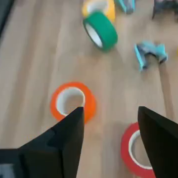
<question>The red roll at (x=137, y=148) on the left side of the tool? Return a boolean.</question>
<answer>False</answer>
<question>Determine the axial distance between the fingertips and the red roll at (x=137, y=148). Give it in centimetres. Just the number.</question>
<answer>6.5</answer>
<question>From the end effector's own viewpoint, up or down to point at the red roll at (x=137, y=148)?</question>
<answer>down</answer>
